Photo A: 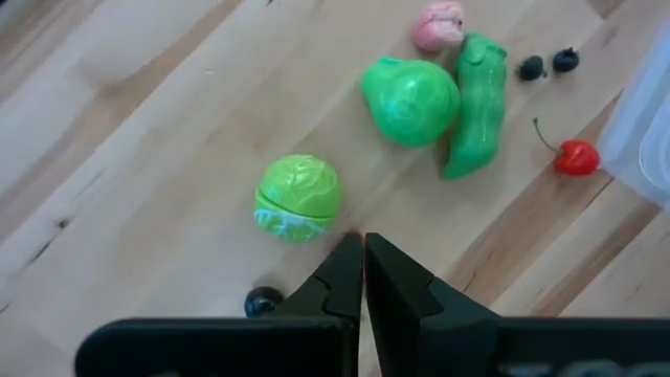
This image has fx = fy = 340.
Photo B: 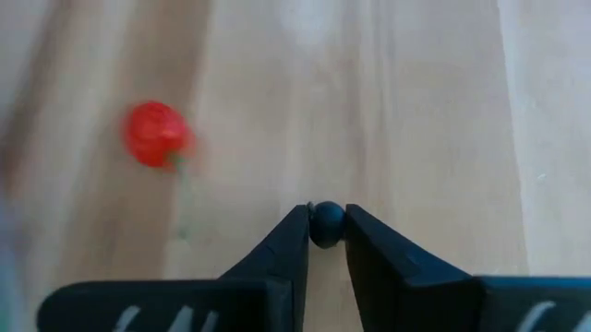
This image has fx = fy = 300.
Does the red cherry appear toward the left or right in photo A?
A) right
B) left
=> A
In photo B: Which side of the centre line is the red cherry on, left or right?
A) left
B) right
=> A
